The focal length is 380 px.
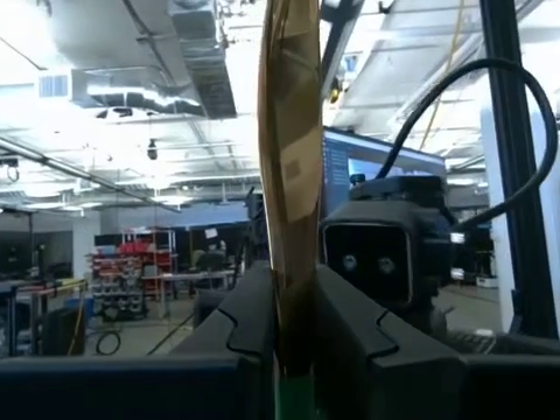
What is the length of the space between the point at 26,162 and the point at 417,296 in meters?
5.937

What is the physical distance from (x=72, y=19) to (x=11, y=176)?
2.968 metres

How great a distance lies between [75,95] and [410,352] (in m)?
4.196

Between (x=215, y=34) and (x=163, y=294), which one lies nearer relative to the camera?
(x=215, y=34)

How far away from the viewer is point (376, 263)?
0.193m

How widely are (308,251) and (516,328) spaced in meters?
0.585

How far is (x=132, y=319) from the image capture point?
206.19 inches

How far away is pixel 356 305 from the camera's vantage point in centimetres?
7.9

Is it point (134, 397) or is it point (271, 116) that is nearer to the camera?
point (134, 397)

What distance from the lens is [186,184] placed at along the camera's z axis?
551.4 cm

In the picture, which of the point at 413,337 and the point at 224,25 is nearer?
the point at 413,337

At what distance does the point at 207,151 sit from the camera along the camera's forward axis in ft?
17.867

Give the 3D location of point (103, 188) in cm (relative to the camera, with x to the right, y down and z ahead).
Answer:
(-260.7, -31.8, 539.9)

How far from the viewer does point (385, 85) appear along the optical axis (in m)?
4.128

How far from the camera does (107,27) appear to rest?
311.9 cm

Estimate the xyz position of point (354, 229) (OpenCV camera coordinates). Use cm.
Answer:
(3.7, 1.0, 19.4)

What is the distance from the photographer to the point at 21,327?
359.5 cm

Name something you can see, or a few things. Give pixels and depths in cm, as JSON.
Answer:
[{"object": "slim utensil", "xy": [288, 175], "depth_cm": 8.8}]
